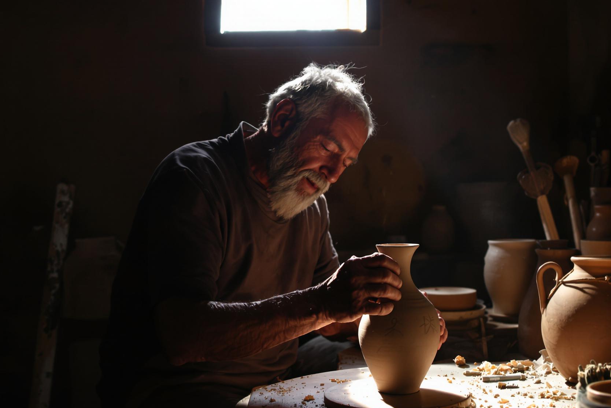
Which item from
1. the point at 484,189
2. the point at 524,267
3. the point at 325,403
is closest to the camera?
the point at 325,403

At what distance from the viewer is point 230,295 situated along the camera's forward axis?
239 cm

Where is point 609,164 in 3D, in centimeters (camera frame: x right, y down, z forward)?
(194, -25, 392)

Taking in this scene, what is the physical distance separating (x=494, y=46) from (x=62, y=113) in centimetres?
295

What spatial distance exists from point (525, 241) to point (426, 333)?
1.55m

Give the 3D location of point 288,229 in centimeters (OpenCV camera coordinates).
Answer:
(-7, 11, 262)

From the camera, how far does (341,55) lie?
4.12 meters

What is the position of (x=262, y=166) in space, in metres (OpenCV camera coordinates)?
(-0.18, -0.15, 2.51)

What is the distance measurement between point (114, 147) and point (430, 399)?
2.91 meters

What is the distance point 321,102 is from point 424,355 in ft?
3.50

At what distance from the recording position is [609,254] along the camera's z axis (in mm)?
2869

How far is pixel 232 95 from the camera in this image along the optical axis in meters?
4.06

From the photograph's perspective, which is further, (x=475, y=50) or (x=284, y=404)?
(x=475, y=50)

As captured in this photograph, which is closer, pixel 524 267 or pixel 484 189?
pixel 524 267

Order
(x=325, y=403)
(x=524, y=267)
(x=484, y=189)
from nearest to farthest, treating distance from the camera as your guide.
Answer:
1. (x=325, y=403)
2. (x=524, y=267)
3. (x=484, y=189)

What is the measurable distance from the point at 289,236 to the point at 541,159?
2.36m

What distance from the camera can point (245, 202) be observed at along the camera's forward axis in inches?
96.4

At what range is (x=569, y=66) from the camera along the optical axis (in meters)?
4.22

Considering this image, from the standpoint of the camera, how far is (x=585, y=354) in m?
1.97

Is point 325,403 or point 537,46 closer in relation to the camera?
point 325,403

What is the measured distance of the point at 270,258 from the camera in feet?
8.28

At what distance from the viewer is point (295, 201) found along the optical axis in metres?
2.46

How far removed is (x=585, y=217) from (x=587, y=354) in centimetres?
183
